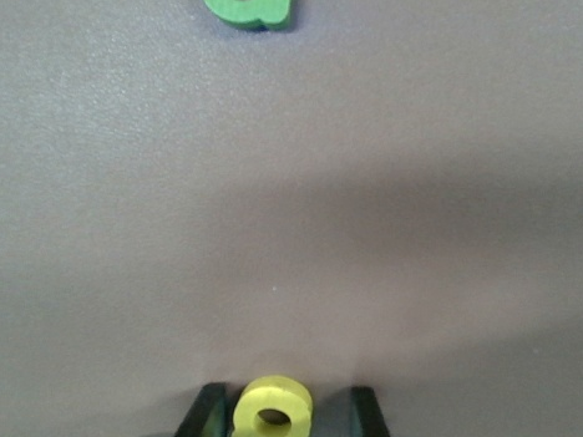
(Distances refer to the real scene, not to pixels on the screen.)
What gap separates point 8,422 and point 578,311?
0.189m

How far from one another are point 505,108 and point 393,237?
0.158 feet

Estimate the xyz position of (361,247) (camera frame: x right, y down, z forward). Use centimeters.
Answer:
(2.1, 0.9, 14.3)

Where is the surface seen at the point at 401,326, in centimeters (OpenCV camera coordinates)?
(3.4, 3.4, 14.6)

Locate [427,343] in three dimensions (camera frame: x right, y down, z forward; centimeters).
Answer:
(4.2, 3.9, 14.6)

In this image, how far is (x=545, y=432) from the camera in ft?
0.483

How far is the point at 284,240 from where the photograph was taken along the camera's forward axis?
0.145 metres

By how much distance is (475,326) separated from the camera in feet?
0.472

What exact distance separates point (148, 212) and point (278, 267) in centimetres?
4.2

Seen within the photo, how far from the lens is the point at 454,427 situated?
0.150 metres

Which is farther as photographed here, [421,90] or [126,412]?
[126,412]

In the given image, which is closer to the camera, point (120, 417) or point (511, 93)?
point (511, 93)

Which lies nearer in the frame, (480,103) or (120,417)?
(480,103)

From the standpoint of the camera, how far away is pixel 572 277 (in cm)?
13.9

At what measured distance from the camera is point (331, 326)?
148 mm

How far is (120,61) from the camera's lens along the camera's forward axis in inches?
5.58

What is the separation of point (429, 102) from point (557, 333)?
8.1 centimetres

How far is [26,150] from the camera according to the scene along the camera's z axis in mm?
148

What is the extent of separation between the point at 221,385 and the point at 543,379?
0.103m

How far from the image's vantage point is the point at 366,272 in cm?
14.4

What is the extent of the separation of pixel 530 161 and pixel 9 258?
0.160 meters
